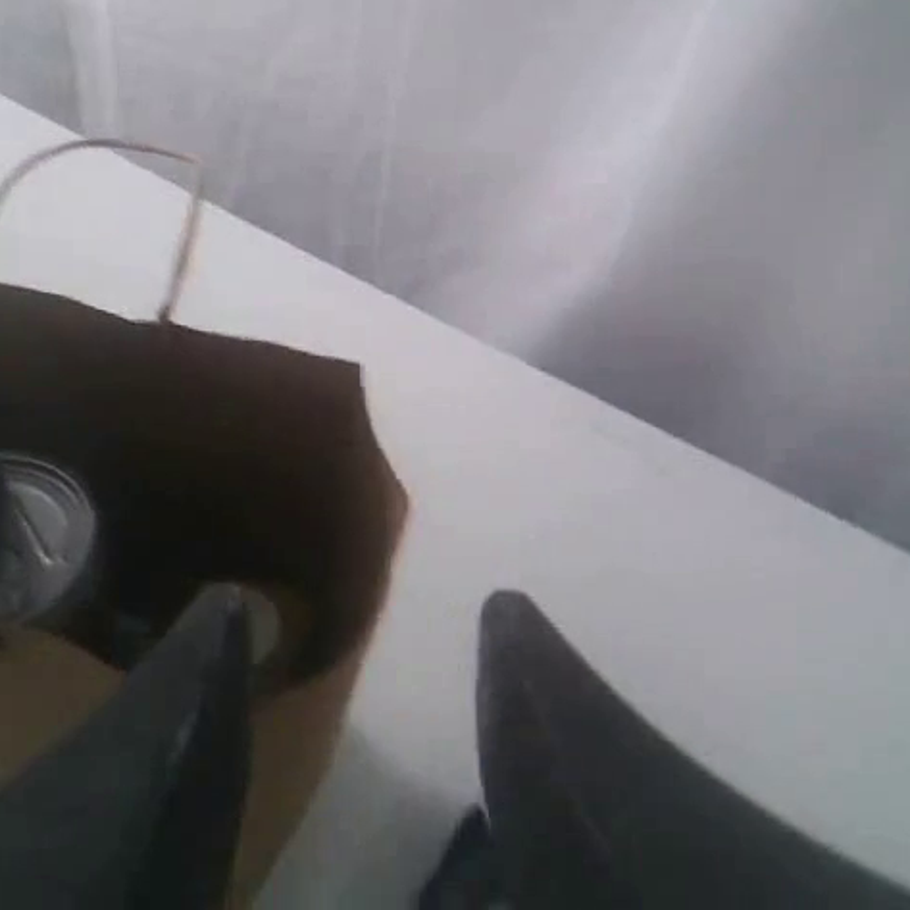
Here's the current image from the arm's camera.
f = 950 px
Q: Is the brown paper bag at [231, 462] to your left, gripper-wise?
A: Yes
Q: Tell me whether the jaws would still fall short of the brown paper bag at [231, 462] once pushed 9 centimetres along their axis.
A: Yes
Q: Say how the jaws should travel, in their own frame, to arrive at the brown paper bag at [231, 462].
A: Left by 4.6 centimetres, down by 7.1 centimetres, forward by 22.3 centimetres
